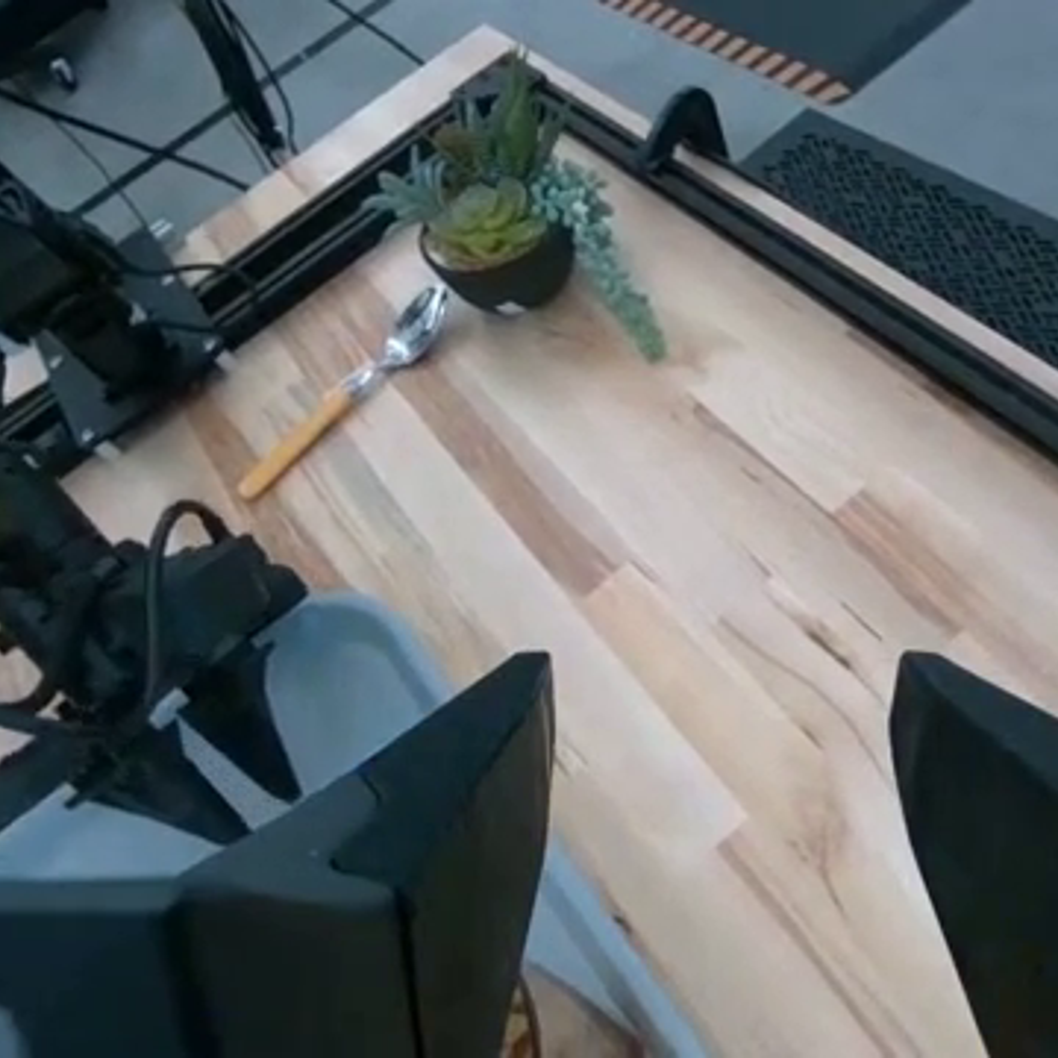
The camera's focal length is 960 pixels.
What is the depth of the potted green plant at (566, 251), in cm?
62.1
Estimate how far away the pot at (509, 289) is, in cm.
62.5
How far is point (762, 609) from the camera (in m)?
0.48
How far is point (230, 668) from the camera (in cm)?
45.7
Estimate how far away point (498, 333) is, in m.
0.65
